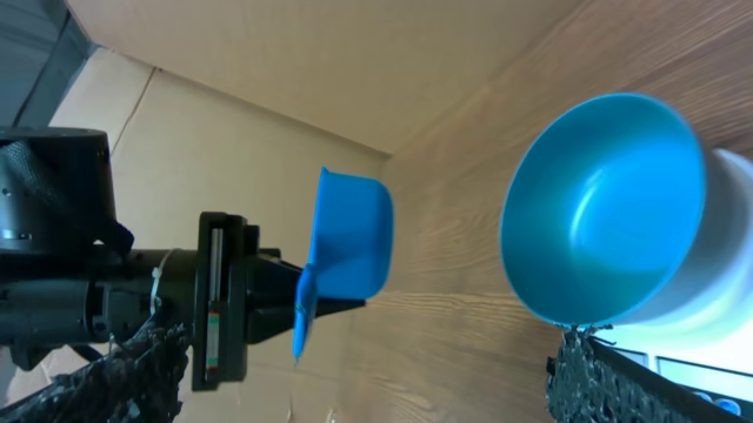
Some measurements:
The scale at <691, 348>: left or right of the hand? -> Right.
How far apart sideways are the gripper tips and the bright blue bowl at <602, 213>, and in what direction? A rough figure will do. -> 8 inches right.
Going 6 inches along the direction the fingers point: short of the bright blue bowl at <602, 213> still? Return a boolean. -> True
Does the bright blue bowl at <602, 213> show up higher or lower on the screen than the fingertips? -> Higher.
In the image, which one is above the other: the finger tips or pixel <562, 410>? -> The finger tips.
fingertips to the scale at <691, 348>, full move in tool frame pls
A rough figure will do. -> 8 inches right, 5 inches down and 5 inches forward.
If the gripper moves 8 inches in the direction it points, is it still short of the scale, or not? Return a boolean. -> False
